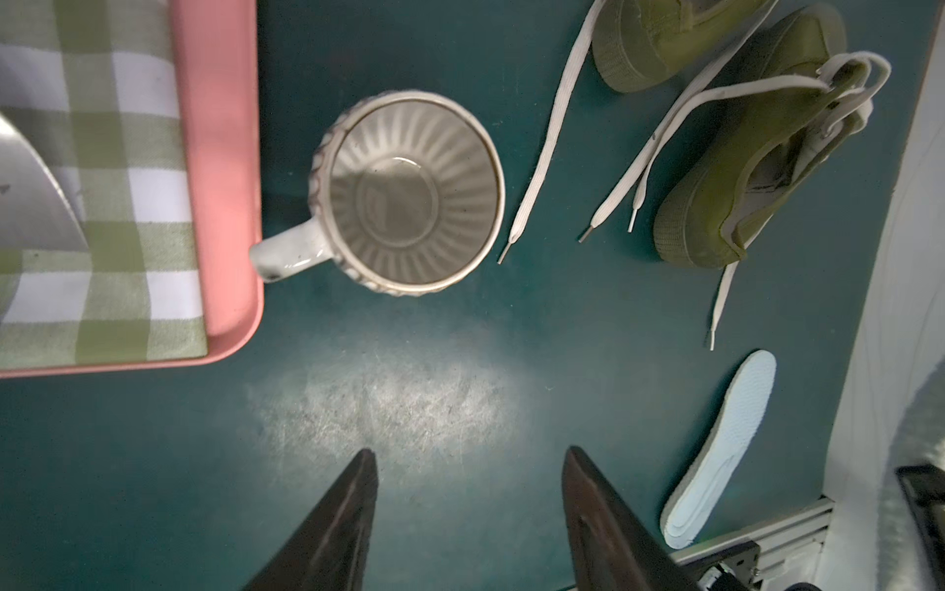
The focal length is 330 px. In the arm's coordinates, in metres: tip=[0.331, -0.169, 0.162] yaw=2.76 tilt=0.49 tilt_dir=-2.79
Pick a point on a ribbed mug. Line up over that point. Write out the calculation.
Ribbed mug: pixel (409, 190)
Going straight down, the gripper lands at: (389, 331)
Gap right in the image ≈ 0.014 m
Gap up in the image ≈ 0.090 m
Image right, in the arm's axes = (cos(yaw), sin(yaw)) = (cos(2.76), sin(2.76)) = (-0.928, 0.372)
Image up, in the arm's axes = (-sin(yaw), cos(yaw)) = (-0.372, -0.928)
Move = gap right × image right + gap up × image up = 0.014 × (-0.928, 0.372) + 0.090 × (-0.372, -0.928) = (-0.046, -0.078) m
New position = tip + move = (0.331, -0.169) + (-0.046, -0.078) = (0.285, -0.247) m
Length of the move = √((-0.046)² + (-0.078)²) = 0.091 m
Lined up already (within 0.02 m)? 0.091 ≥ 0.02, so no
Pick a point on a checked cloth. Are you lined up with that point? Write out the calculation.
Checked cloth: pixel (127, 153)
Going straight down, the gripper lands at: (389, 331)
Gap right in the image ≈ -0.122 m
Gap up in the image ≈ 0.100 m
Image right, in the arm's axes = (cos(yaw), sin(yaw)) = (cos(2.76), sin(2.76)) = (-0.928, 0.372)
Image up, in the arm's axes = (-sin(yaw), cos(yaw)) = (-0.372, -0.928)
Move = gap right × image right + gap up × image up = -0.122 × (-0.928, 0.372) + 0.100 × (-0.372, -0.928) = (0.076, -0.138) m
New position = tip + move = (0.331, -0.169) + (0.076, -0.138) = (0.407, -0.307) m
Length of the move = √(0.076² + (-0.138)²) = 0.158 m
Lined up (within 0.02 m)? 0.158 ≥ 0.02, so no
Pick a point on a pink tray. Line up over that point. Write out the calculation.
Pink tray: pixel (224, 153)
Going straight down, the gripper lands at: (389, 331)
Gap right in the image ≈ -0.085 m
Gap up in the image ≈ 0.105 m
Image right, in the arm's axes = (cos(yaw), sin(yaw)) = (cos(2.76), sin(2.76)) = (-0.928, 0.372)
Image up, in the arm's axes = (-sin(yaw), cos(yaw)) = (-0.372, -0.928)
Move = gap right × image right + gap up × image up = -0.085 × (-0.928, 0.372) + 0.105 × (-0.372, -0.928) = (0.040, -0.129) m
New position = tip + move = (0.331, -0.169) + (0.040, -0.129) = (0.371, -0.298) m
Length of the move = √(0.040² + (-0.129)²) = 0.135 m
Lined up already (within 0.02 m)? 0.135 ≥ 0.02, so no
